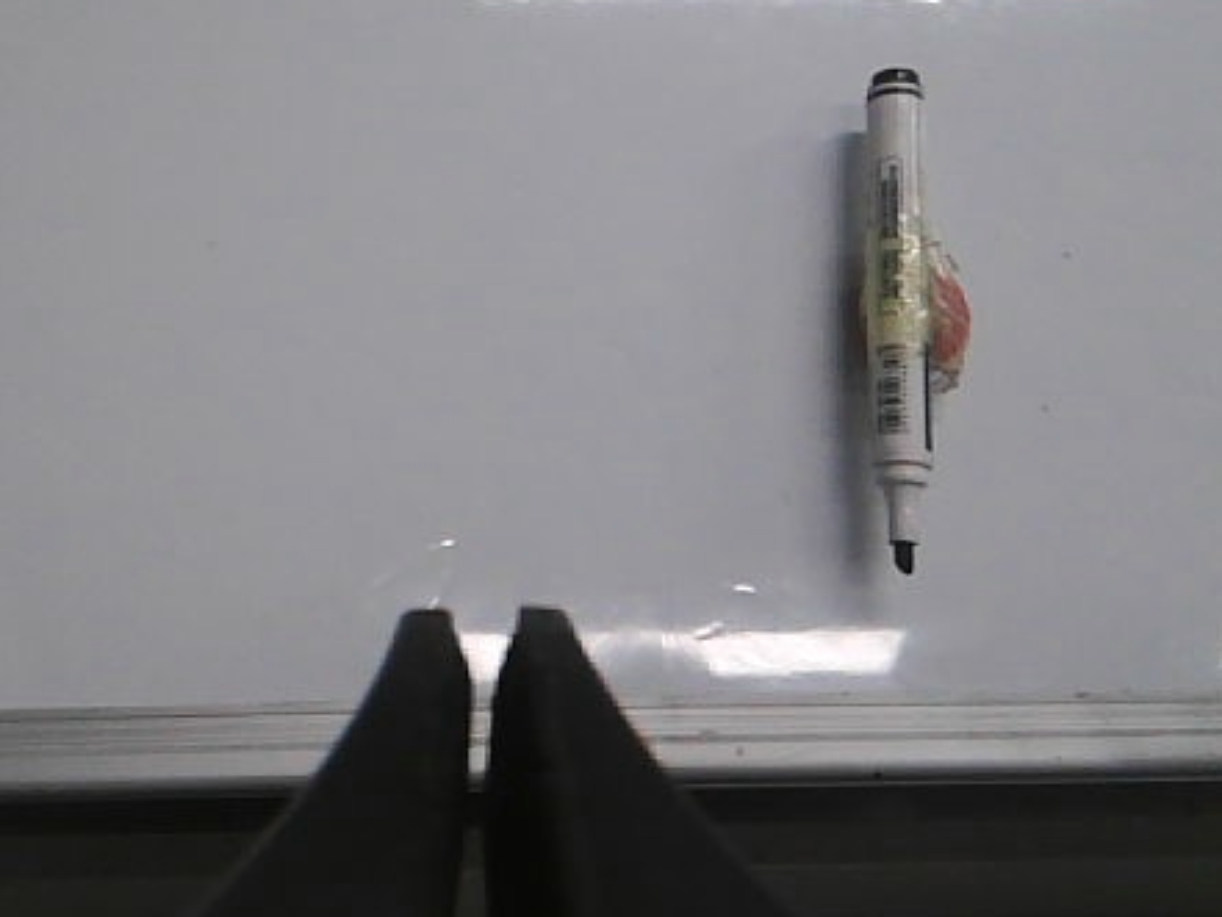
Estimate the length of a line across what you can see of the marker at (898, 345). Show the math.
Actual size ~ 13.6 cm
Edges: (886, 70), (909, 571)
Apparent size = sqrt((909 - 886)**2 + (571 - 70)**2) = 502 px
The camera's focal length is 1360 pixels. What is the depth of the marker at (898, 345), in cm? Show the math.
Depth = focal length * actual size / apparent size = 1360 * 13.6 / 502 = 36.8 cm
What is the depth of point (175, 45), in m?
0.388
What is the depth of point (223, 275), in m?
0.366
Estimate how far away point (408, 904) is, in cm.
7.2
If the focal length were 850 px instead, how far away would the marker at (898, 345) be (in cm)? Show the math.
Depth = focal length * actual size / apparent size = 850 * 13.6 / 502 = 23.0 cm
